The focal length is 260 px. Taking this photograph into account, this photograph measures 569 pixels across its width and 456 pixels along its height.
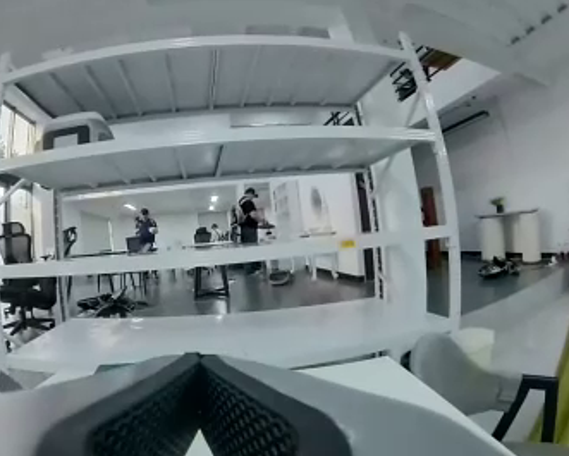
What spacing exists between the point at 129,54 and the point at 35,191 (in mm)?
6517

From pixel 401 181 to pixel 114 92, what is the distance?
167.7 centimetres

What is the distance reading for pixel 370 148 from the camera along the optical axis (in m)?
1.232

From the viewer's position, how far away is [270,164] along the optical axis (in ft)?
4.414

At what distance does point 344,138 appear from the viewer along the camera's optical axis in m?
1.023

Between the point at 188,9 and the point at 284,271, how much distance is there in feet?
12.504

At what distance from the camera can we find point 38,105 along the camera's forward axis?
2.764ft

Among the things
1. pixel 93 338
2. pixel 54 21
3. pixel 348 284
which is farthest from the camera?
pixel 348 284

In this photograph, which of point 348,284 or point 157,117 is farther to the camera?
point 348,284

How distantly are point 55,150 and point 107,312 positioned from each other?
3.474 ft

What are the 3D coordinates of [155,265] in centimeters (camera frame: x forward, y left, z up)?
(76.4, 41.2, -12.6)

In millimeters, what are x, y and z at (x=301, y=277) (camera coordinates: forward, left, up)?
(4295, -293, -804)

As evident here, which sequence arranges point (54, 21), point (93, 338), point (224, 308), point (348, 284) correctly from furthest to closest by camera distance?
point (348, 284) → point (224, 308) → point (54, 21) → point (93, 338)

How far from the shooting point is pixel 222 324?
123.5 cm

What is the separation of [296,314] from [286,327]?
0.236 metres

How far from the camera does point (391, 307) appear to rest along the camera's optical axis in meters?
1.492

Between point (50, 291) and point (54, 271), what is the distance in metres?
1.632

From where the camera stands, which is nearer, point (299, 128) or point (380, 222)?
point (299, 128)

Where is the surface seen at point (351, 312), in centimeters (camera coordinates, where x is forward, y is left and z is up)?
(142.9, -37.6, -45.1)

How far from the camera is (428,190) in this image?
4.584 meters

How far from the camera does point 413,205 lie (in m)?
1.617

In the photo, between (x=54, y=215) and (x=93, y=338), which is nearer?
(x=93, y=338)

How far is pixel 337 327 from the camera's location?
3.936 feet
